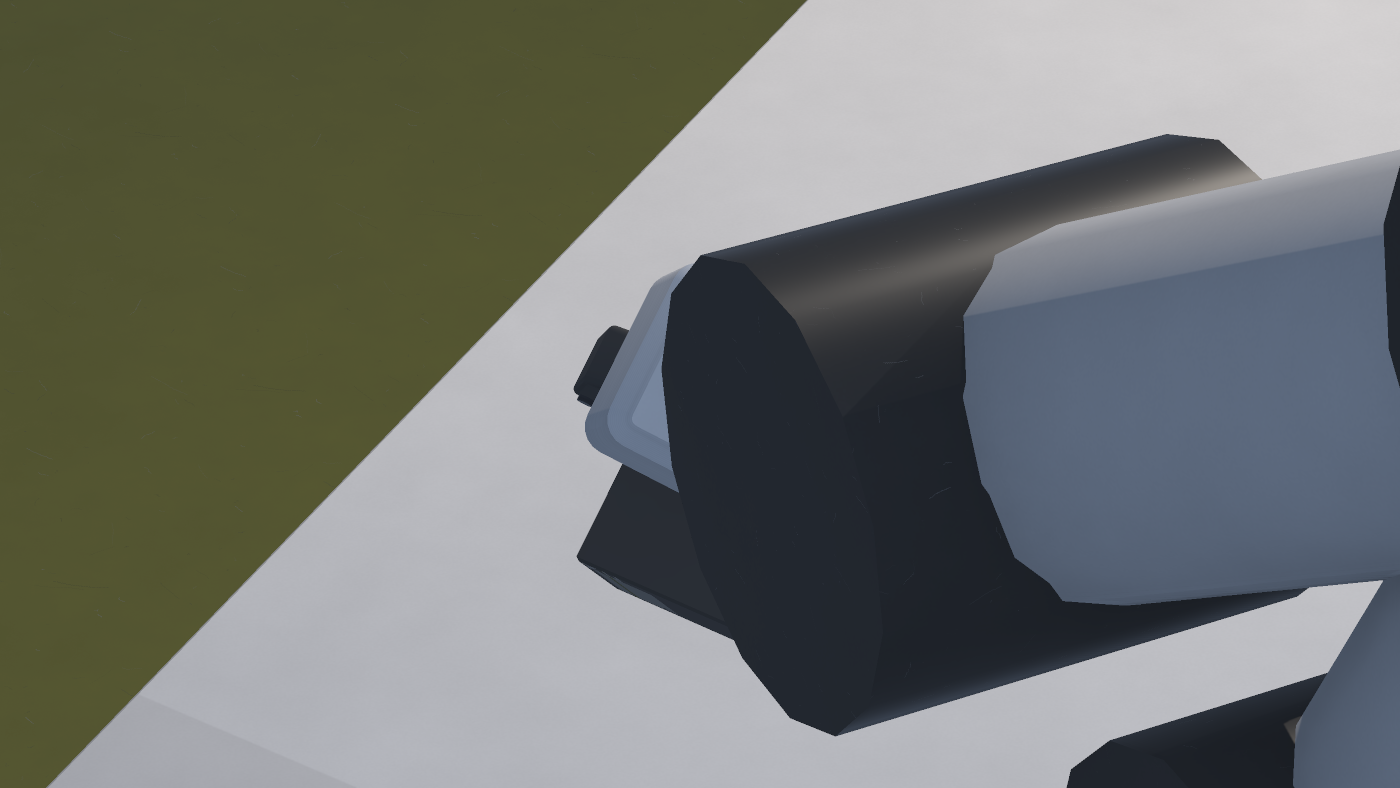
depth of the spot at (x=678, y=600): 4.0ft
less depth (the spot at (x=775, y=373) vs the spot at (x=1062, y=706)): the spot at (x=775, y=373)
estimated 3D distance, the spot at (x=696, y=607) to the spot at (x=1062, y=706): 0.6ft
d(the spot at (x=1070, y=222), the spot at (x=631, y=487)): 1.0ft
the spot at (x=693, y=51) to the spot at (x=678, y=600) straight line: 6.0ft
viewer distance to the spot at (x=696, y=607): 4.0ft
